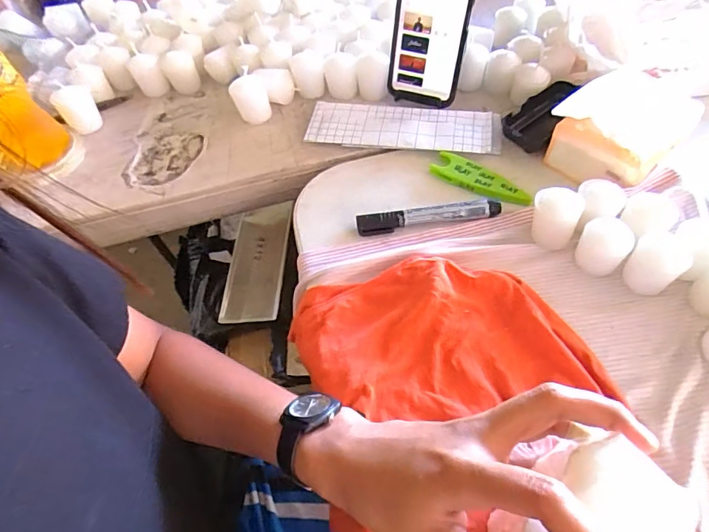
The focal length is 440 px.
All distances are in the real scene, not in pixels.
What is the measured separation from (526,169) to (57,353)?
1.370 ft

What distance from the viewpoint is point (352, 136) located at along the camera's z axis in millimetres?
475

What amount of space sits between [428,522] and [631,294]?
265mm

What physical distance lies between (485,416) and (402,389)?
111 mm

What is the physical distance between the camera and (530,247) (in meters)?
0.385

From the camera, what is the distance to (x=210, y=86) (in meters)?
0.566

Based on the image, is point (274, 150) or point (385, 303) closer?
point (385, 303)

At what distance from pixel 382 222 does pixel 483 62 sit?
0.821 ft

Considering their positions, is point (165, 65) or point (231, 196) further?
point (165, 65)

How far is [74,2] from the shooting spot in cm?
65.1

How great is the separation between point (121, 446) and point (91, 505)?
0.042 metres

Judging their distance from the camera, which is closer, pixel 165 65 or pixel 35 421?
pixel 35 421

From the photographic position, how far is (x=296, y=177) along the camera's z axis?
0.476m

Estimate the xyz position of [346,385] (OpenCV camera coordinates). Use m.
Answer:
(-0.005, 0.088, 0.331)

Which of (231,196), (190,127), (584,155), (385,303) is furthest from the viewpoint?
(190,127)

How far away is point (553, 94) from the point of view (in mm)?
474

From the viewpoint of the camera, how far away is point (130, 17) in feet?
2.036

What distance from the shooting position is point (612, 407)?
0.671 feet

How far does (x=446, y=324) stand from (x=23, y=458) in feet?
0.847

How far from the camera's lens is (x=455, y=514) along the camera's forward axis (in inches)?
8.42

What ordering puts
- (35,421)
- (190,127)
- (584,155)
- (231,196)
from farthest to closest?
1. (190,127)
2. (231,196)
3. (584,155)
4. (35,421)

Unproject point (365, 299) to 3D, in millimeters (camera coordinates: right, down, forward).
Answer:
(11, 27, 368)

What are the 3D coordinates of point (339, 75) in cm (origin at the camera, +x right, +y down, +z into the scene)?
(-1.7, -22.5, 50.8)
